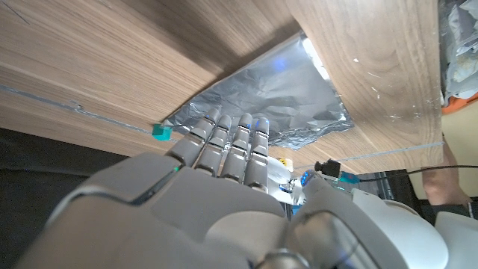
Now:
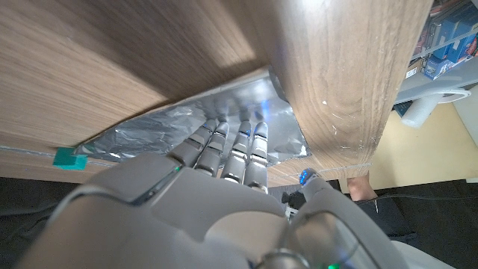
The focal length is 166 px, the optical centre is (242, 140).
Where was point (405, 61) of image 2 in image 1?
[431, 2]
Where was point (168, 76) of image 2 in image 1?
[226, 52]
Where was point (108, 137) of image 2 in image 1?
[184, 110]
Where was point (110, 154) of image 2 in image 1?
[183, 127]
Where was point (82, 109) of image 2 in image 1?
[173, 87]
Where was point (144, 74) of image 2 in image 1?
[211, 53]
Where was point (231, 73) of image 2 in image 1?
[269, 42]
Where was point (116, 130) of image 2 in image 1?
[190, 103]
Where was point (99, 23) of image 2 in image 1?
[191, 20]
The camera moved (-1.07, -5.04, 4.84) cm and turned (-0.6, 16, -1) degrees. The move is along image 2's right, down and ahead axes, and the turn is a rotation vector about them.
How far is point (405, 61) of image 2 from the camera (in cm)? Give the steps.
In image 1: (431, 2)
Lens distortion: small, but non-square pixels can throw off triangulation
Depth ≈ 12.9 cm
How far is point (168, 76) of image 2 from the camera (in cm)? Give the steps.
In image 1: (226, 52)
Lens distortion: small, but non-square pixels can throw off triangulation
Depth ≈ 13.1 cm
